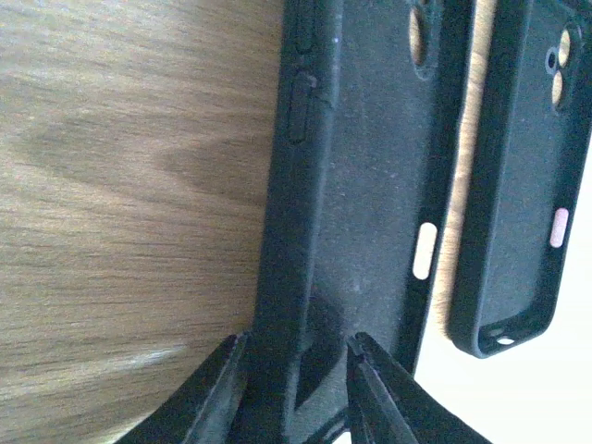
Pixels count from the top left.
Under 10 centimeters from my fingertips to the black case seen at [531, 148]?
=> no
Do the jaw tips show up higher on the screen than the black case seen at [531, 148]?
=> no
